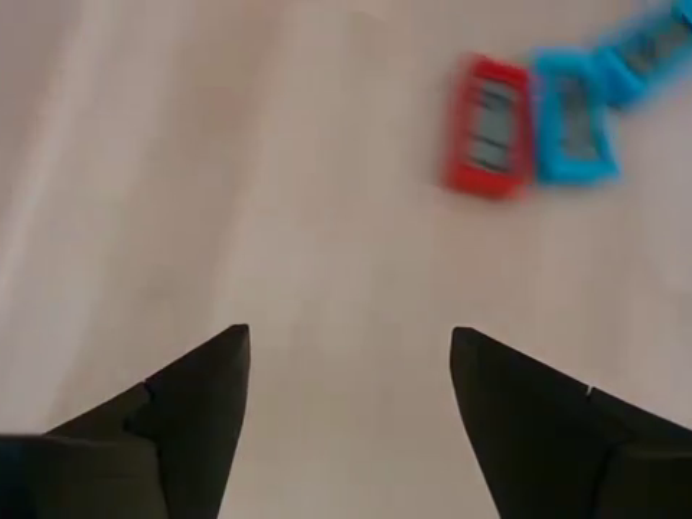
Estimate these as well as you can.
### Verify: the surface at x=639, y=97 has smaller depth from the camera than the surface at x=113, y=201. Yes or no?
no

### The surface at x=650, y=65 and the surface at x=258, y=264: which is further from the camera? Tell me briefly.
The surface at x=650, y=65, it's more distant.

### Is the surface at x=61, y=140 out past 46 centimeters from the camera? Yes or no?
no

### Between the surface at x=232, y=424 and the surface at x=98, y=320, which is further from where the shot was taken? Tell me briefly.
It's the surface at x=98, y=320.

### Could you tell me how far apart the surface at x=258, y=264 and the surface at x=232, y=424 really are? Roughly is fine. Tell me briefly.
Roughly 12 centimeters in a straight line.

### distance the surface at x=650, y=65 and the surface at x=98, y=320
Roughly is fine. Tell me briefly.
It comes to 30 centimeters.

